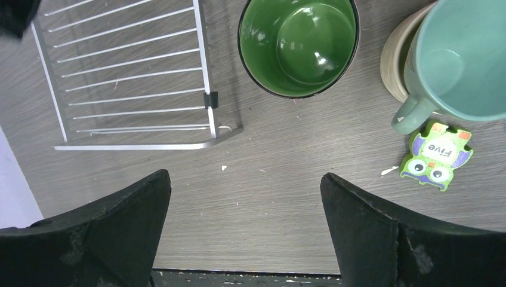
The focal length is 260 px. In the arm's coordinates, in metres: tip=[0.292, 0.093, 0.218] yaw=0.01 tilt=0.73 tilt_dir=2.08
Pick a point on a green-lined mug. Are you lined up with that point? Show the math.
Green-lined mug: pixel (456, 61)
Where the gripper would land if lowered straight down: (311, 124)
Offset right in the picture ≈ 0.129 m
Offset up in the picture ≈ 0.071 m
Picture right, in the arm's axes = (cos(yaw), sin(yaw)) = (cos(0.01), sin(0.01)) = (1.000, 0.010)
Picture up, in the arm's axes = (-sin(yaw), cos(yaw)) = (-0.010, 1.000)
Move = offset right × picture right + offset up × picture up = 0.129 × (1.000, 0.010) + 0.071 × (-0.010, 1.000) = (0.128, 0.072) m
Goal = tip + move = (0.292, 0.093) + (0.128, 0.072) = (0.420, 0.165) m
Length of the move = √(0.128² + 0.072²) = 0.147 m
Lined up (within 0.02 m)? 0.147 ≥ 0.02, so no
